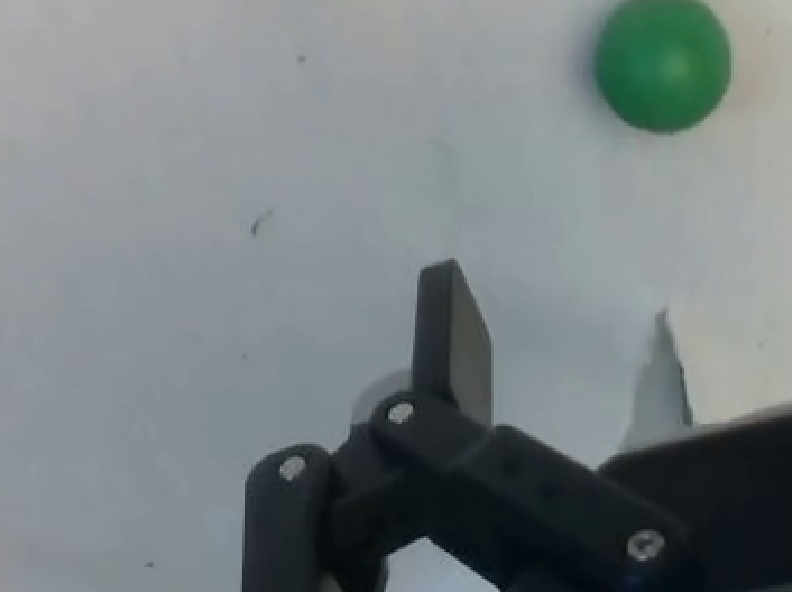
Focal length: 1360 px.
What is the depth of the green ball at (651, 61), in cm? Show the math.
Physical span ≈ 4.2 cm
Edge pixels: (595, 61), (730, 61)
Span in pixels = 730 - 595 = 135 px
Distance from the camera = focal length * physical span / span in pixels = 1360 * 4.2 / 135 = 42.3 cm
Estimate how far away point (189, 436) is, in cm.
59.0
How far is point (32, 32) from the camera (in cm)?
46.6
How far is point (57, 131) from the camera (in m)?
0.491
